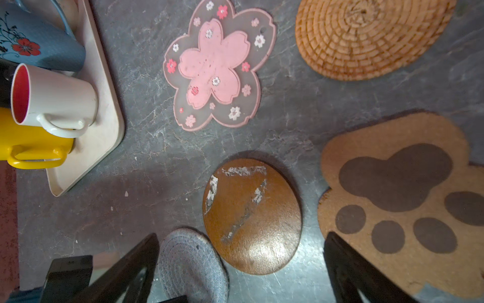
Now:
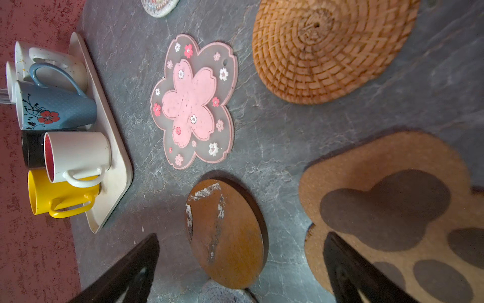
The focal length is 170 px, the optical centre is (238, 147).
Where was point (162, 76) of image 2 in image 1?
[184, 33]
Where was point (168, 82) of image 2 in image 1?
[191, 39]
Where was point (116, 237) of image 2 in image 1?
[86, 203]
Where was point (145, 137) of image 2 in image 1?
[148, 95]
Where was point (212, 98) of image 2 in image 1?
[242, 63]
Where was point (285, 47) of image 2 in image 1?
[330, 25]
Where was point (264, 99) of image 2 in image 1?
[298, 71]
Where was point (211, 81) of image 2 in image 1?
[244, 46]
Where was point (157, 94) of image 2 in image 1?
[175, 50]
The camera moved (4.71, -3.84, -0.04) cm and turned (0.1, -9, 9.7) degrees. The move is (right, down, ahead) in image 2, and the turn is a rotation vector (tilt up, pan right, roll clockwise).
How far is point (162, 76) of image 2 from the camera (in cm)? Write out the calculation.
Match in image 1: (184, 33)
Lens distortion: small, but non-square pixels can throw off triangulation
Estimated depth ≈ 23.7 cm
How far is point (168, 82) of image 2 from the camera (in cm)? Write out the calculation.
Match in image 1: (191, 39)
Lens distortion: small, but non-square pixels can throw off triangulation
Estimated depth ≈ 22.6 cm
